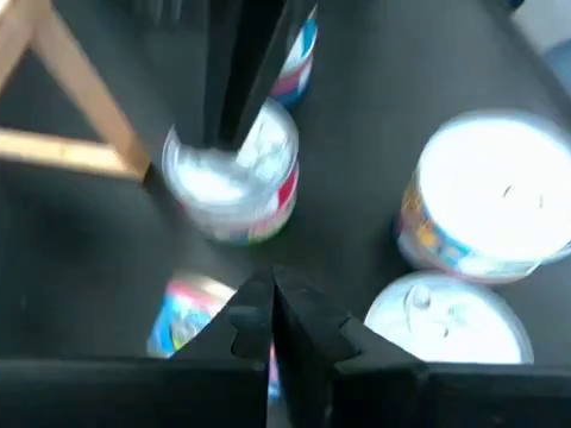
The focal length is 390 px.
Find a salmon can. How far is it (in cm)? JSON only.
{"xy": [292, 83], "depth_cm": 30.6}
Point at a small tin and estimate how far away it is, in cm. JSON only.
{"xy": [437, 314], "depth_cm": 21.8}
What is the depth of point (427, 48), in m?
0.335
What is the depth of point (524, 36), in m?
0.325
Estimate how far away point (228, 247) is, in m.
0.286
